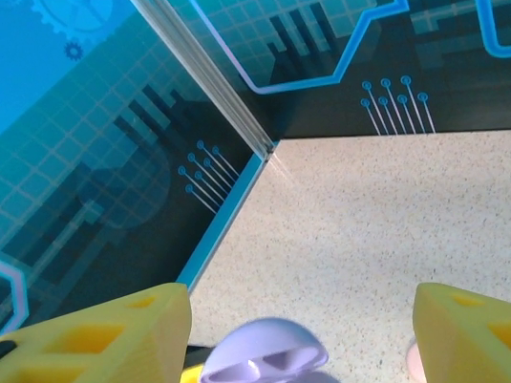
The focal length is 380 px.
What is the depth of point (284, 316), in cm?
58.7
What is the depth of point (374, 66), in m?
0.637
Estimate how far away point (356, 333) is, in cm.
51.3
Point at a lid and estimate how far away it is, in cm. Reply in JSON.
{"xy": [267, 351], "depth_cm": 12.6}
